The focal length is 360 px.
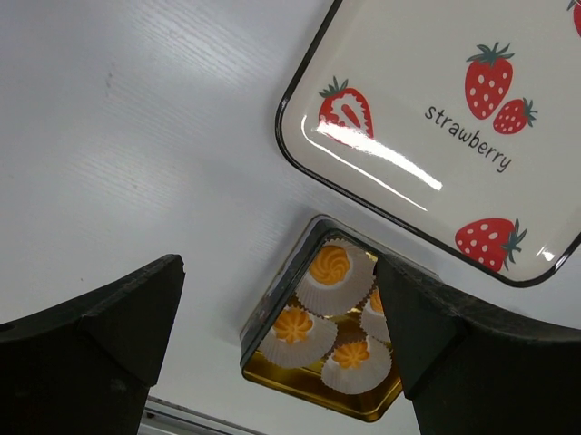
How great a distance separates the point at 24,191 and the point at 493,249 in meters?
0.464

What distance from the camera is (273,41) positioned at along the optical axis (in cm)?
29.0

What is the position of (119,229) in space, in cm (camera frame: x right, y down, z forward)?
(-16.2, 0.7, 32.9)

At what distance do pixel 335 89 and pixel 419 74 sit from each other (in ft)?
0.253

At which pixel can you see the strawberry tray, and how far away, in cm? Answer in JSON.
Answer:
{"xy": [428, 100], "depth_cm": 32.2}

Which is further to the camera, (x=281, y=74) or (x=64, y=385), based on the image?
(x=281, y=74)

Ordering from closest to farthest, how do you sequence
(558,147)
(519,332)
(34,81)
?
(519,332) → (34,81) → (558,147)

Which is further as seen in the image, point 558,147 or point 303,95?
point 558,147

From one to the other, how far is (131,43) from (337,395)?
1.281 feet

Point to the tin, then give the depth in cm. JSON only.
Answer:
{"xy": [269, 304], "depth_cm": 34.3}

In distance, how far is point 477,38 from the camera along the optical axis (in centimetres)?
30.9

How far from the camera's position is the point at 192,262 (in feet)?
1.151

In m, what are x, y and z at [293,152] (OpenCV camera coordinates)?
(0.000, -0.063, 0.322)

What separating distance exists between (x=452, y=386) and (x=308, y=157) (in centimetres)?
26.5

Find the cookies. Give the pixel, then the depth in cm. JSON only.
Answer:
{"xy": [329, 265], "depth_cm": 35.2}

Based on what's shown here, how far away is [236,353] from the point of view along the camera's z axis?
39.6cm

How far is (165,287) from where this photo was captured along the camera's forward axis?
0.423 feet

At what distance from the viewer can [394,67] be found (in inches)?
12.13

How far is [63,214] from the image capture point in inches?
12.51

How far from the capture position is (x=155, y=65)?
0.935 feet
